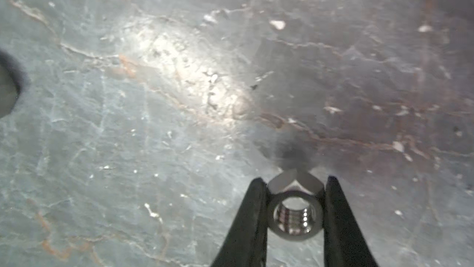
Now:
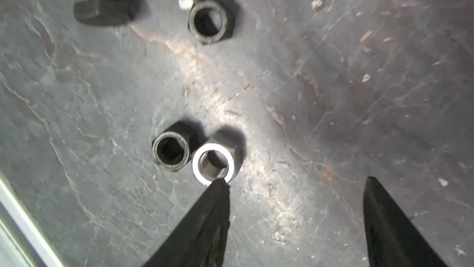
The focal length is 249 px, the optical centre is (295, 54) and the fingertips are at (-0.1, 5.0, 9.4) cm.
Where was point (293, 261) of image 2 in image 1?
[137, 187]
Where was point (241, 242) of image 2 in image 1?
[69, 185]
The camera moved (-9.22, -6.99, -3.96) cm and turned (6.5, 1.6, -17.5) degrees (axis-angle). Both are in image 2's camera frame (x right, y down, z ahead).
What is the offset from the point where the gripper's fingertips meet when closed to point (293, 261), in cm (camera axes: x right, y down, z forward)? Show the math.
Match in image 1: (137, 187)
Lens distortion: small
Corrected for the turn = (137, 187) rotated by (-6.5, -1.6, 17.5) degrees = (77, 168)
Disparity in x = 77 - 293 = -216 px
Pixels from centre = 77 - 295 = -218 px
Depth = (focal length × move right - pixels from centre × move ahead) / disparity = (249 × (-9.22) - (-218) × (-3.96)) / (-216) = (-2295.78 - 863.28) / (-216) = -3159.06 / (-216) = 14.6 cm
Right of the camera ≈ -0.1 cm
Down from the camera ≈ 11.4 cm
From the fingertips = (right, down, depth) - fingertips = (-0.1, 11.4, 14.6) - (-0.1, 5.0, 9.4) = (0.0, 6.4, 5.2) cm
Would the fingertips close on that exact spot? no
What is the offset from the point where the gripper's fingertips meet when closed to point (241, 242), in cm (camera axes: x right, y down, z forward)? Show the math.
Match in image 1: (69, 185)
Lens distortion: small
Corrected for the turn = (69, 185) rotated by (-6.5, -1.6, 17.5) degrees = (7, 144)
Disparity in x = 7 - 241 = -234 px
Pixels from centre = 7 - 295 = -288 px
Depth = (focal length × move right - pixels from centre × move ahead) / disparity = (249 × (-9.22) - (-288) × (-3.96)) / (-234) = (-2295.78 - 1140.48) / (-234) = -3436.26 / (-234) = 14.7 cm
Right of the camera ≈ -3.2 cm
Down from the camera ≈ 10.4 cm
From the fingertips = (right, down, depth) - fingertips = (-3.2, 10.4, 14.7) - (-0.1, 5.0, 9.4) = (-3.1, 5.4, 5.3) cm
Would the fingertips close on that exact spot? no
